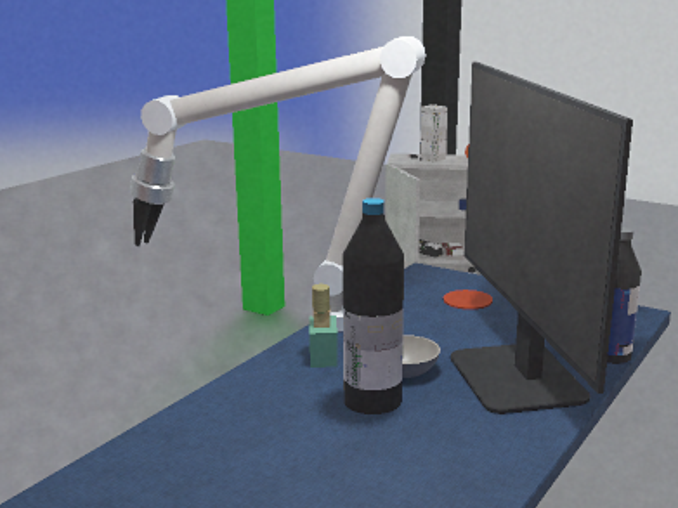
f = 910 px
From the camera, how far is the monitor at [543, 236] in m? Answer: 1.27
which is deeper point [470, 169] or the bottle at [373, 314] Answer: point [470, 169]
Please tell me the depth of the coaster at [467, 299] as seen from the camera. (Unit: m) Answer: 1.75
